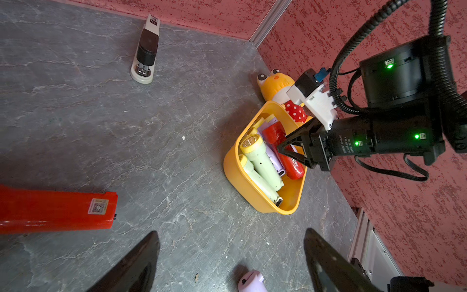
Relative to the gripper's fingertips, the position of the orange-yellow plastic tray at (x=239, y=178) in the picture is higher.
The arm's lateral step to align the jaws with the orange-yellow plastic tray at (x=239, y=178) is 13mm to the right.
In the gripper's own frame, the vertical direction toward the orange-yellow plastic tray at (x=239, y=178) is down.
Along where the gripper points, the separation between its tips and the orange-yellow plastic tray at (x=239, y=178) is 166mm.
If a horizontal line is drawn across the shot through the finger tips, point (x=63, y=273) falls below it.
